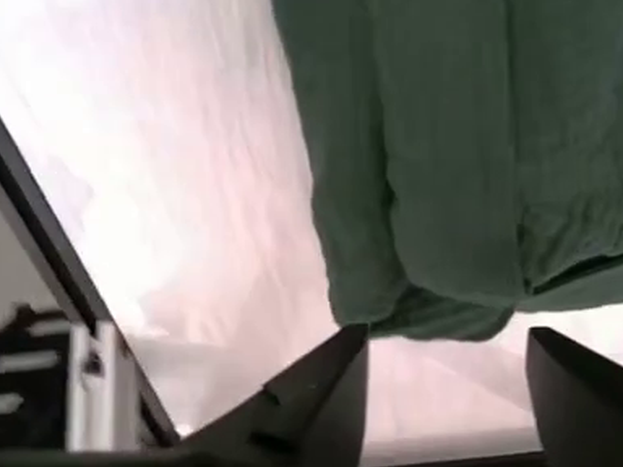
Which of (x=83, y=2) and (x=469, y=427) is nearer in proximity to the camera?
(x=83, y=2)

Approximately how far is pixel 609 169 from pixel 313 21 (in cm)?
9.0

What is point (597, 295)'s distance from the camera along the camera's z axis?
0.535ft

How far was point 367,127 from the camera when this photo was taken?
136 mm

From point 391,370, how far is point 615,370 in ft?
0.57

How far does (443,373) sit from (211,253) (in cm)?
11.9

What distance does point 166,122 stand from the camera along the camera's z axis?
19.4 centimetres

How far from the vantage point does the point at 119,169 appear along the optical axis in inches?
8.06

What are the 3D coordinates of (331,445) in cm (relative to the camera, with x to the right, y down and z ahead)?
(0.3, 3.0, 7.2)

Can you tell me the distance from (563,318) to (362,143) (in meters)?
0.14

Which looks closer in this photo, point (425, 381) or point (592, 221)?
point (592, 221)

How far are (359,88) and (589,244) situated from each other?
8.2 cm

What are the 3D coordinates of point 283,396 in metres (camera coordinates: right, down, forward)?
(-0.004, 0.022, 0.072)

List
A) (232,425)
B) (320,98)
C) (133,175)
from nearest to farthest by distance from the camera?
(232,425) < (320,98) < (133,175)

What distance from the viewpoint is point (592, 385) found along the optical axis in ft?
0.23

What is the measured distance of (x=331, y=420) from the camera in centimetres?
7.2

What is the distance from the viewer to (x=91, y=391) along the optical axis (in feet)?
0.73

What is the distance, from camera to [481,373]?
0.24 metres

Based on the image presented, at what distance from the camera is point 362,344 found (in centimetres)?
9.4

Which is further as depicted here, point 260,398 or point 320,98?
point 320,98

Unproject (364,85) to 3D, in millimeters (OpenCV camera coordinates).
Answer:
(14, -37, 132)

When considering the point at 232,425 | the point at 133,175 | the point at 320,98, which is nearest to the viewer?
the point at 232,425

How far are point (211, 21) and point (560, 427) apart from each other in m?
0.15
